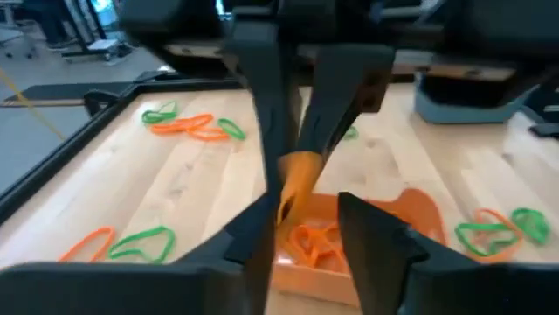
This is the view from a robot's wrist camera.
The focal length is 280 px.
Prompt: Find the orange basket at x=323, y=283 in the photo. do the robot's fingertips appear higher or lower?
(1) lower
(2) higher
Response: 2

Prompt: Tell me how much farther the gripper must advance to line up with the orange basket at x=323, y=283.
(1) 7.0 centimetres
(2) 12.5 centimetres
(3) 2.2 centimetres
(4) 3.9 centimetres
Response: 1

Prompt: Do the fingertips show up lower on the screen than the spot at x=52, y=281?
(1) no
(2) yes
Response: 1

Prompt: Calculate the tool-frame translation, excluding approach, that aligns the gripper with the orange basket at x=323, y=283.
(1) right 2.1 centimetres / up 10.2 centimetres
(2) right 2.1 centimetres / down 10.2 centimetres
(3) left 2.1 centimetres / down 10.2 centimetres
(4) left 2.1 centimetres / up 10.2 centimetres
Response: 2

